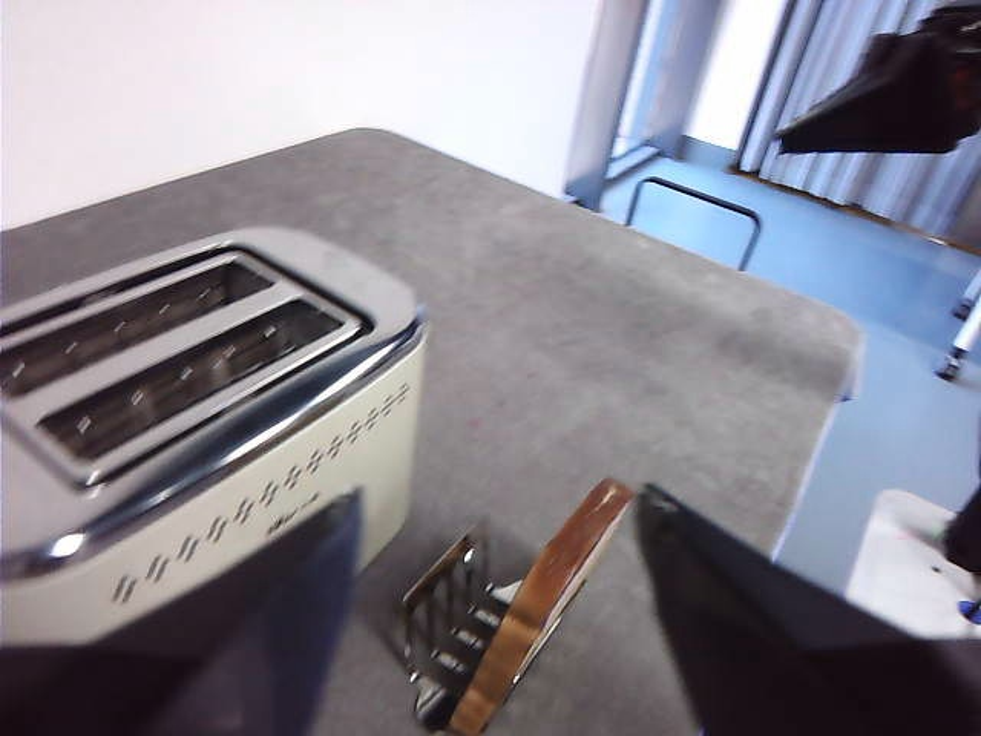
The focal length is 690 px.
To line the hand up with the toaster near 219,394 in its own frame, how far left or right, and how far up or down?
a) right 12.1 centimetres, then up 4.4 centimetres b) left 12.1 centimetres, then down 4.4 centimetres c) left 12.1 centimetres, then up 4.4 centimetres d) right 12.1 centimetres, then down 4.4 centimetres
b
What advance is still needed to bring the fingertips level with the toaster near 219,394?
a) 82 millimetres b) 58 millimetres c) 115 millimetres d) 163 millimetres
d
